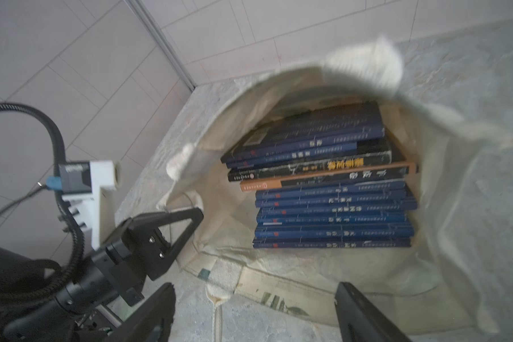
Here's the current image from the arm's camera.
Looking at this shot, are the fingertips on the left side of the bag seen at (287, 277)?
Answer:
Yes.
Horizontally speaking, would a leftward step take the gripper away from the blue book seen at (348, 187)?
Answer:
Yes.
Would a 50 mm advance along the gripper axis move the fingertips beyond the level of the bag seen at (287, 277)?
Answer:
No.
With the blue book as the fixed target, is the bag seen at (287, 277) moved down or up in the image?
Answer:
Up.
